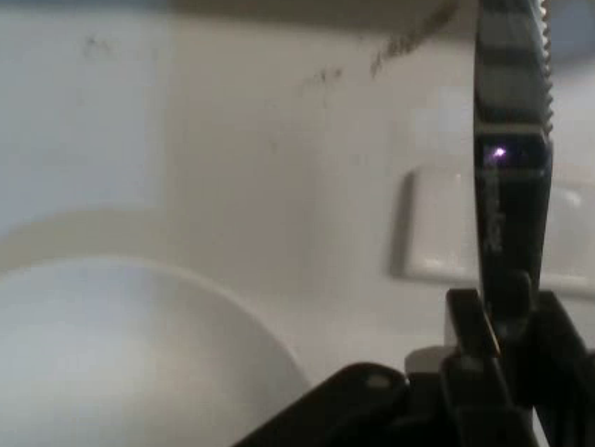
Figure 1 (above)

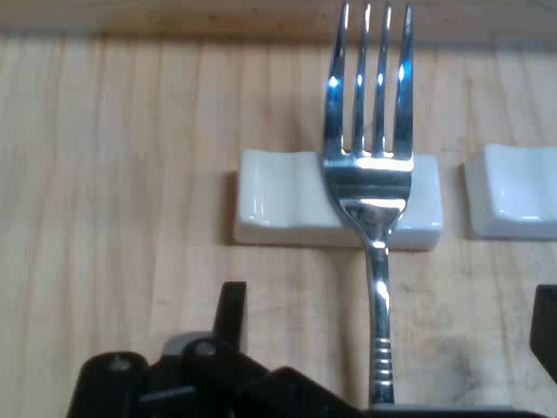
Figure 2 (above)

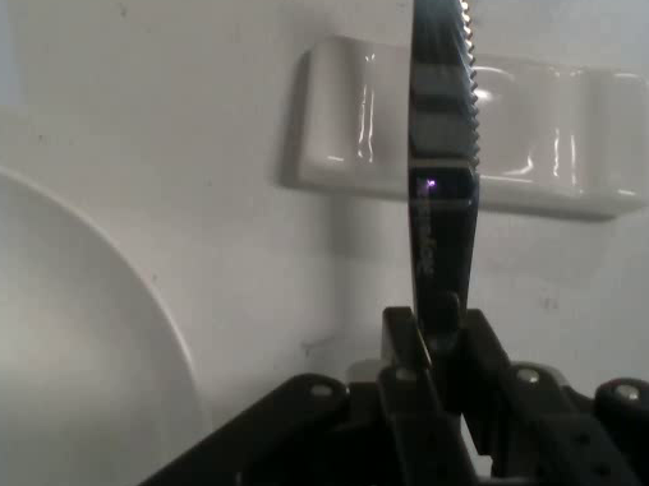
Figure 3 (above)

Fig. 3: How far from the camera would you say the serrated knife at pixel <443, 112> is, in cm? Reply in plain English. The depth is 16.1 cm.
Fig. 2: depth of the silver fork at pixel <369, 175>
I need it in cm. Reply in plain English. It's about 23.2 cm away.
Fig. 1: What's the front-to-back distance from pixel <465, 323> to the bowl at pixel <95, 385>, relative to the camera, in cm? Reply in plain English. 16.5 cm behind.
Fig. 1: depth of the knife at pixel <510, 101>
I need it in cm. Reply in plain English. I'd say 15.8 cm.
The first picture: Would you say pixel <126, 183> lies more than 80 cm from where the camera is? No.
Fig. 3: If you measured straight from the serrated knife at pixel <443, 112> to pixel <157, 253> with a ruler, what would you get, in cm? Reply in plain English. Somewhere around 9.9 cm.
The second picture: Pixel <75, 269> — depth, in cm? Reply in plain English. The depth is 23.3 cm.
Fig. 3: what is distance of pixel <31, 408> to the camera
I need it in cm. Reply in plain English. It's 20.8 cm away.
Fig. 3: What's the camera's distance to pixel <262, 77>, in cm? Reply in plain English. About 22.8 cm from the camera.
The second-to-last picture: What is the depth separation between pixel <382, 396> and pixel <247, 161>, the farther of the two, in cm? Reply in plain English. Looks like 3.1 cm.
